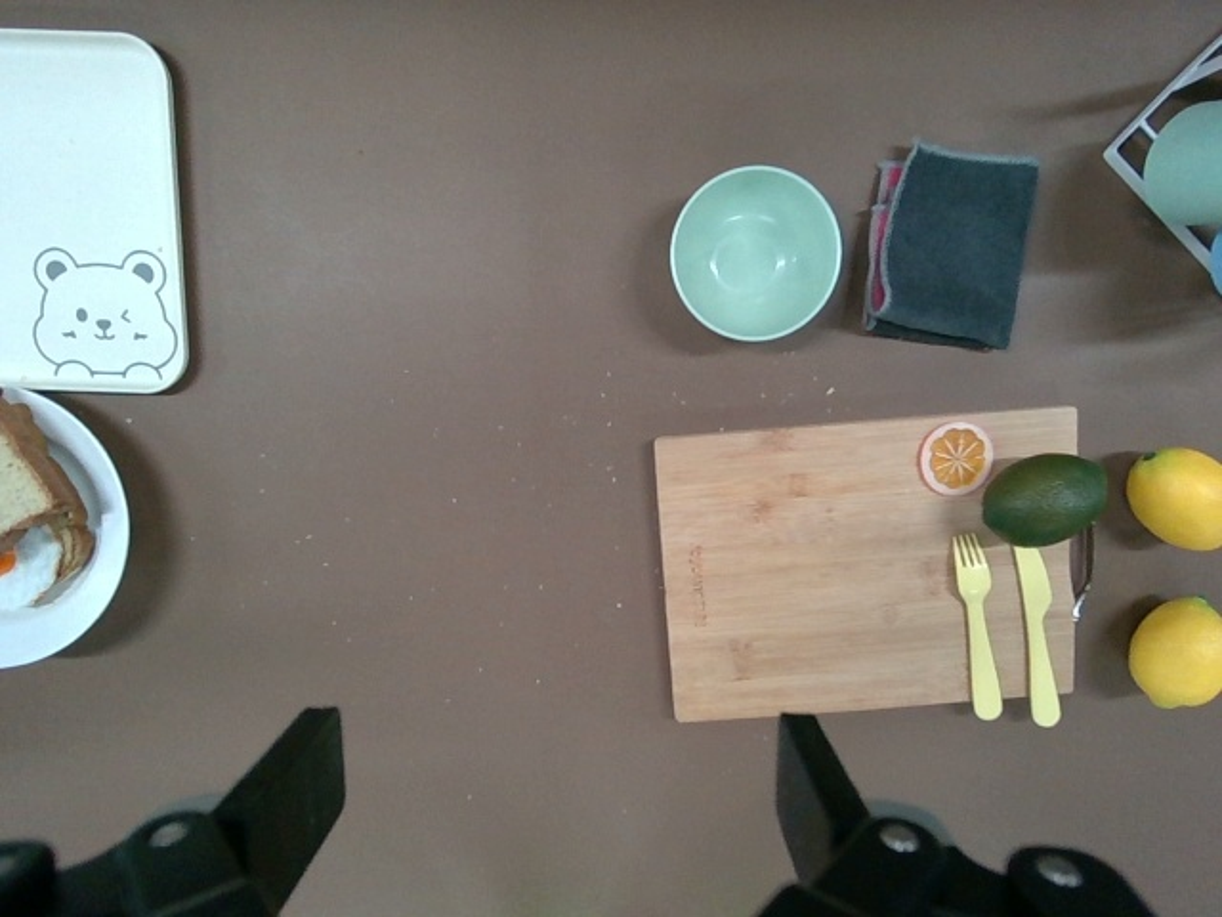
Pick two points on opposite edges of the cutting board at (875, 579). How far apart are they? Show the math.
Actual size ~ 23.7 cm
Opposite edges: (864, 423), (885, 707)
Apparent size = sqrt((885 - 864)**2 + (707 - 423)**2) = 285 px
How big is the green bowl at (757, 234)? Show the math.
Actual size ~ 12.0 cm
Opposite edges: (756, 167), (756, 341)
Apparent size = 341 - 167 = 174 px
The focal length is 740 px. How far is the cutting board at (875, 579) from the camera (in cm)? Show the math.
Distance = focal length * actual size / apparent size = 740 * 23.7 / 285 = 61.5 cm
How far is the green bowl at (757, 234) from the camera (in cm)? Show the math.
Distance = focal length * actual size / apparent size = 740 * 12.0 / 174 = 51.0 cm
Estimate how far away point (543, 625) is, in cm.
61.7
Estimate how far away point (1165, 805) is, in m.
0.628
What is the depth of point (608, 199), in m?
0.564
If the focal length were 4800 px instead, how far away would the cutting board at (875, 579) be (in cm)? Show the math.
Distance = focal length * actual size / apparent size = 4800 * 23.7 / 285 = 399.2 cm
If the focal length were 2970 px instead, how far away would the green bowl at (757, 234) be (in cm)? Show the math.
Distance = focal length * actual size / apparent size = 2970 * 12.0 / 174 = 204.8 cm
